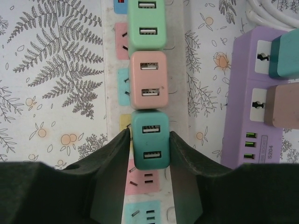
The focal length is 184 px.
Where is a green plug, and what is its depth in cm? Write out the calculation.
Position in the image: (146, 23)
Edge pixels: (128, 28), (165, 26)
Span in the image = sqrt((165 - 128)**2 + (28 - 26)**2) = 37 px
Actual span ~ 2.6 cm
Distance = focal length * actual span / span in the image = 184 * 2.6 / 37 = 12.9 cm
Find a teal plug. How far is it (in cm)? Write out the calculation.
Position in the image: (149, 142)
Edge pixels: (149, 110), (152, 169)
Span in the image = sqrt((152 - 149)**2 + (169 - 110)**2) = 59 px
Actual span ~ 4.1 cm
Distance = focal length * actual span / span in the image = 184 * 4.1 / 59 = 12.8 cm
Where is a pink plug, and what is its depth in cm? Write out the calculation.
Position in the image: (148, 80)
Edge pixels: (146, 51), (150, 108)
Span in the image = sqrt((150 - 146)**2 + (108 - 51)**2) = 57 px
Actual span ~ 3.9 cm
Distance = focal length * actual span / span in the image = 184 * 3.9 / 57 = 12.6 cm
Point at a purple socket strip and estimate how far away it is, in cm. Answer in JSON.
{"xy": [252, 93], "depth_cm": 18.6}
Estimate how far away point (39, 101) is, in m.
0.19
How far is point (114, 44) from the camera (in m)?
0.17
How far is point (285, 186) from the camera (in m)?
0.03
